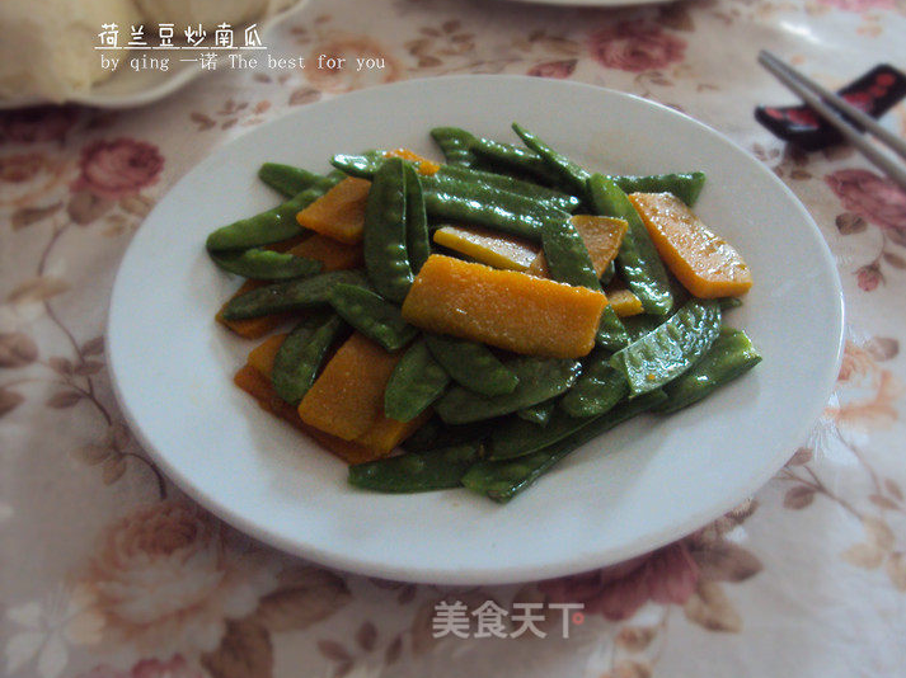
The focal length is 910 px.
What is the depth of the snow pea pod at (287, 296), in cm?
26.0
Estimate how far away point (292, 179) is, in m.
0.291
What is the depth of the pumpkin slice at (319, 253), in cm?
27.4
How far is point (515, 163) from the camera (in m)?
0.297
